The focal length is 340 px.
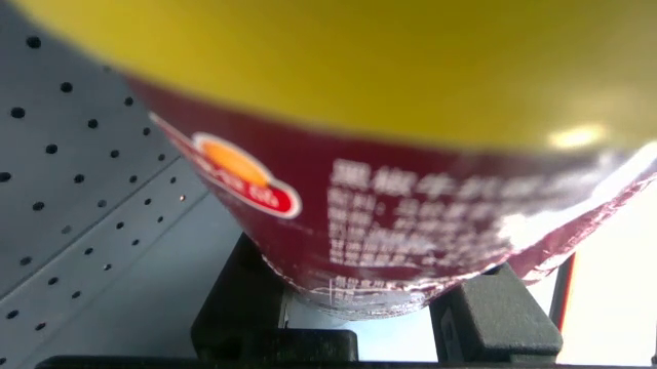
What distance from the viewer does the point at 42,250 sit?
0.662 feet

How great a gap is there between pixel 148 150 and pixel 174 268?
9.4 centimetres

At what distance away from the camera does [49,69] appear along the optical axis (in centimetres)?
16.9

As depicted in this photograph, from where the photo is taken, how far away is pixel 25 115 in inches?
6.60

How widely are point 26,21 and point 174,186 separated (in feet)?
0.448

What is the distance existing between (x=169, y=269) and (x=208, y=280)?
33 mm

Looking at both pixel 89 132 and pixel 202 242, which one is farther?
pixel 202 242

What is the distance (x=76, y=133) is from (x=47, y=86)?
0.029m

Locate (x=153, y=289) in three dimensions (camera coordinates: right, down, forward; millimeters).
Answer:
(-131, 77, 252)

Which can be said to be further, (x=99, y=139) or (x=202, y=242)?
(x=202, y=242)

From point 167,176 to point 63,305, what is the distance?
11.0cm

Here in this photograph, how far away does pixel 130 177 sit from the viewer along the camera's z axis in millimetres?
232

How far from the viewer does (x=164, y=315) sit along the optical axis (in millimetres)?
242

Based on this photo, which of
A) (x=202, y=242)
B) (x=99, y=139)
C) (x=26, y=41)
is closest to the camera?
(x=26, y=41)

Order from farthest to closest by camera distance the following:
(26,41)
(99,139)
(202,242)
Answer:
(202,242) → (99,139) → (26,41)

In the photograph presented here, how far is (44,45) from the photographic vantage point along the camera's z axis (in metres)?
0.164

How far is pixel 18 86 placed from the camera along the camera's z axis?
161mm

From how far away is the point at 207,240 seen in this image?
27.8cm

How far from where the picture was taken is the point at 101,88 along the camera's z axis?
193 millimetres

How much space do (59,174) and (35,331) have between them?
0.111m

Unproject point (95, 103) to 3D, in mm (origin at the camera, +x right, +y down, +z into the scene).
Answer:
(-134, -49, 193)

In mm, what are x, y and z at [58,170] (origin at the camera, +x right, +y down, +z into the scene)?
(-154, -10, 191)
